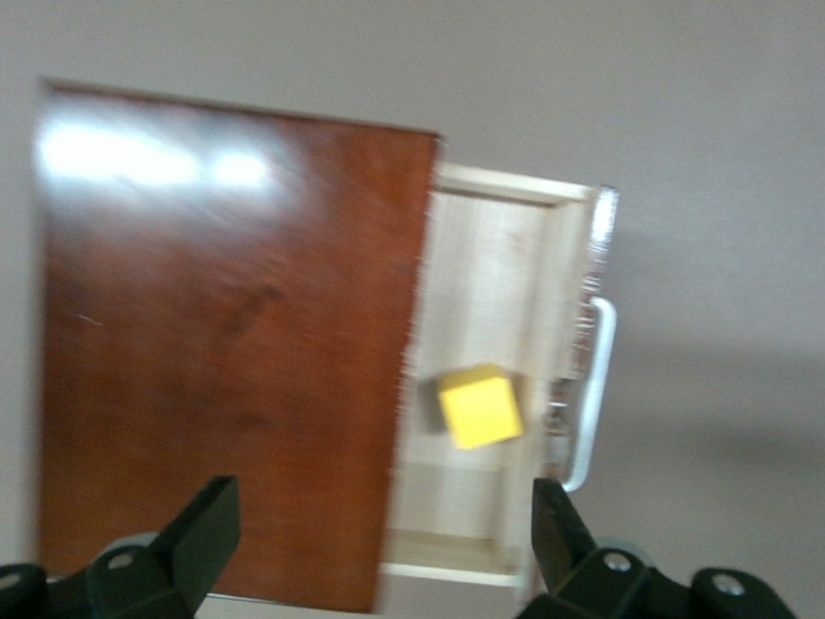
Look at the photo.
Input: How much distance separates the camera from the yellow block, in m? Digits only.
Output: 0.386
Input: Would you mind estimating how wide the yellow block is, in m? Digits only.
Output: 0.055
